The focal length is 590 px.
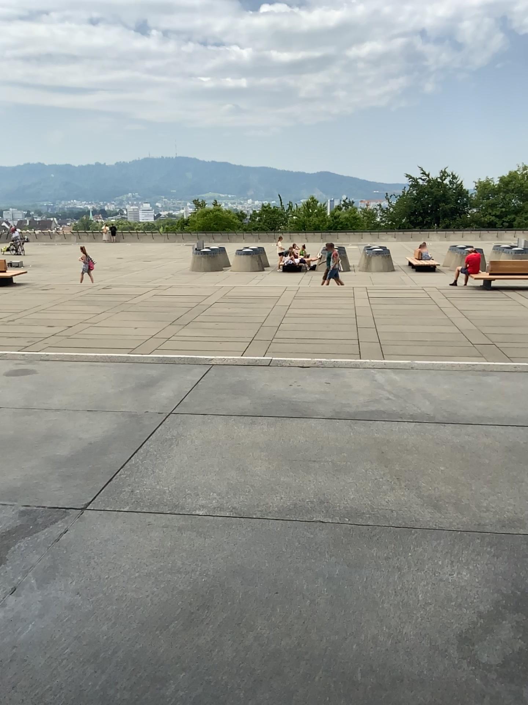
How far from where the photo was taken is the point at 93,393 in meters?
4.45

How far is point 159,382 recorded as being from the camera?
481cm

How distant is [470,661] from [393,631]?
245mm

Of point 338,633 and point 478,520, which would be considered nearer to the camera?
point 338,633

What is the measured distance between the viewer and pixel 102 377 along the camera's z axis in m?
4.89

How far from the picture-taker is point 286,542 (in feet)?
8.02

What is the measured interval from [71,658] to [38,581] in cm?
48

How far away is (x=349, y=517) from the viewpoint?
2648 millimetres

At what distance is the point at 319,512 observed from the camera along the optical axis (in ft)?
8.85

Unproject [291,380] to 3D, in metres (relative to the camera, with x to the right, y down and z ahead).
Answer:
(0.22, 0.25, 4.90)

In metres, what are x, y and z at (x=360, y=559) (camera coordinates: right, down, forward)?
(0.38, 0.83, 2.33)

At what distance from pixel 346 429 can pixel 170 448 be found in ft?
3.67

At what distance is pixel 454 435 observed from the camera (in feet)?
12.0

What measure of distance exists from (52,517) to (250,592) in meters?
1.06

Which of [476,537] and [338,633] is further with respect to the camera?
[476,537]

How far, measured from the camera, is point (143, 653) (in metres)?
1.84

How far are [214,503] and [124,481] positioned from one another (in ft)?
1.75

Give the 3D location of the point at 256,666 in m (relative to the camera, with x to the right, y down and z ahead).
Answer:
(-0.03, 0.95, 1.77)

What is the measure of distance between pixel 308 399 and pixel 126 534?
6.95ft

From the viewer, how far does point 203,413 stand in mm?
4074
